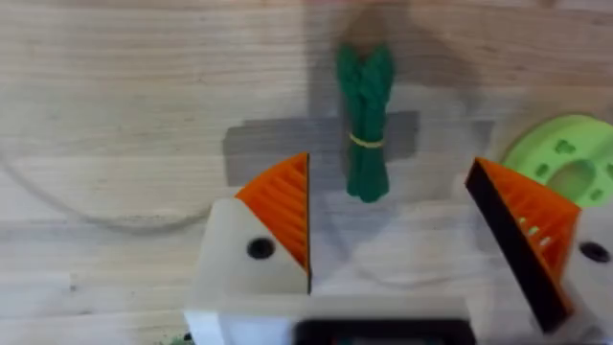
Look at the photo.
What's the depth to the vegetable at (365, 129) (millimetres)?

around 214 mm

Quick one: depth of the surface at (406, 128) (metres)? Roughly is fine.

around 0.24 m

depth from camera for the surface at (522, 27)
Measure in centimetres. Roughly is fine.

around 22 cm

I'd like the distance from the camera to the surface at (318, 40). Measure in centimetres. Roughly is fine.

around 21 cm

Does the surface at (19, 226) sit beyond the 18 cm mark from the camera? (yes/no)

yes

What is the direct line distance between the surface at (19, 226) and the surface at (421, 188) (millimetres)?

around 277 mm

